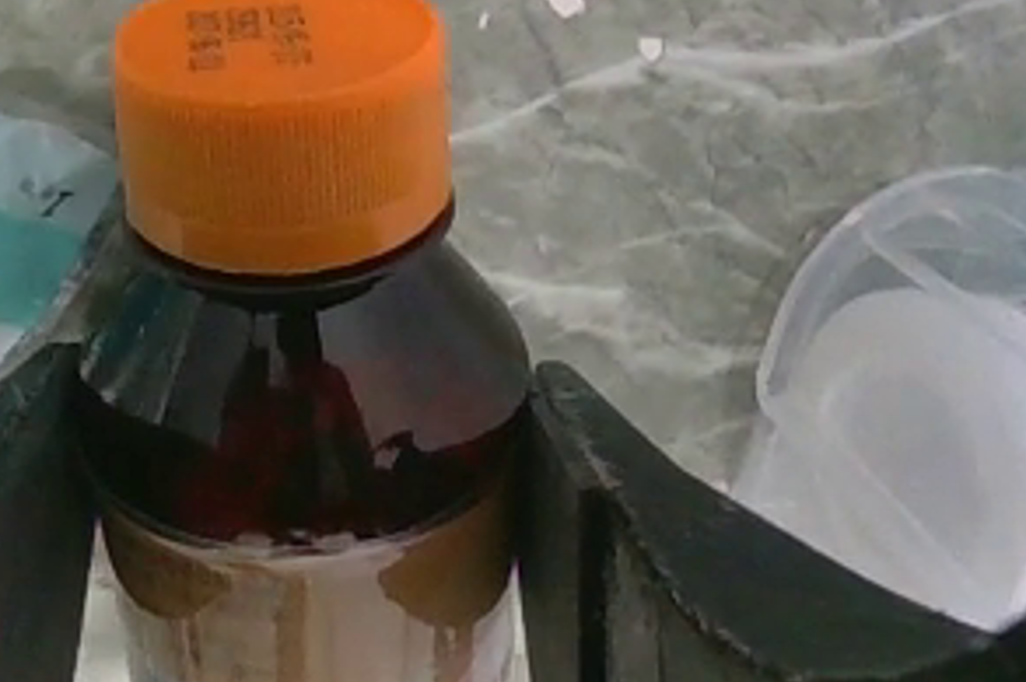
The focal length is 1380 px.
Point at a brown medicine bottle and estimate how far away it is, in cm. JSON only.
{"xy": [299, 501], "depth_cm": 11.8}
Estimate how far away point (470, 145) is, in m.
0.159
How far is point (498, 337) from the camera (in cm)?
13.0
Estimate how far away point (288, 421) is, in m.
0.118
